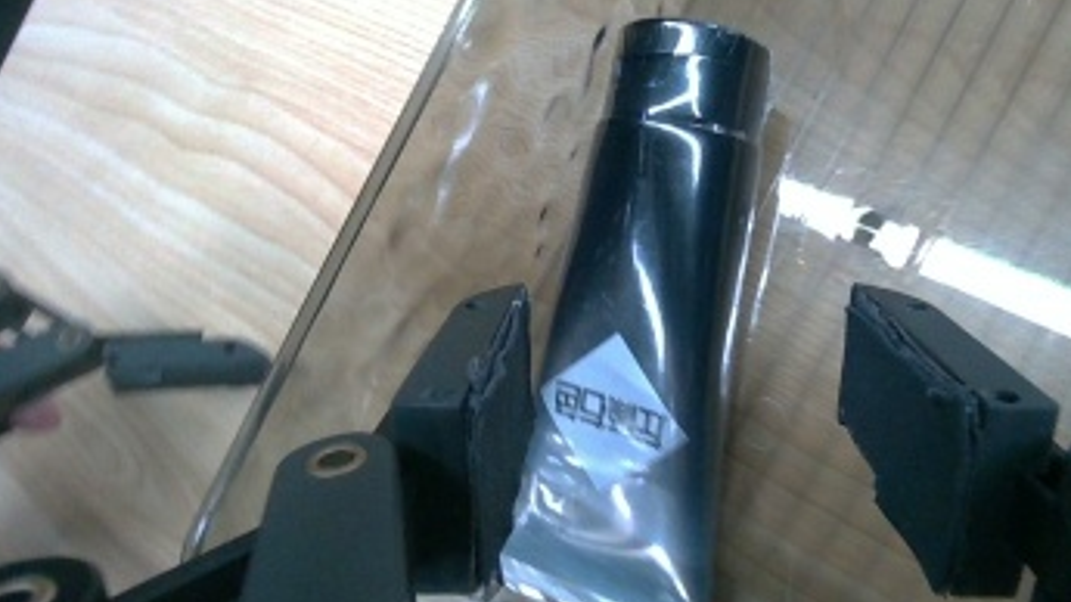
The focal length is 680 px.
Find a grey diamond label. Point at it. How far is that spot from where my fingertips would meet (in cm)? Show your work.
Where the fingertips would meet: pixel (682, 336), depth ≈ 11.2 cm
Grey diamond label: pixel (603, 408), depth ≈ 14.4 cm
Ahead = object depth − fingertip depth = 14.4 − 11.2 = 3.2 cm
Right of the fingertips ≈ -1.4 cm
Down from the fingertips ≈ 1.7 cm
Total distance = √(ahead² + right² + down²) = √(3.2² + (-1.4)² + 1.7²) = 3.9 cm
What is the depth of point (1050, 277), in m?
0.155
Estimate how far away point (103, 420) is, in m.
0.249
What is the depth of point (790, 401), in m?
0.170
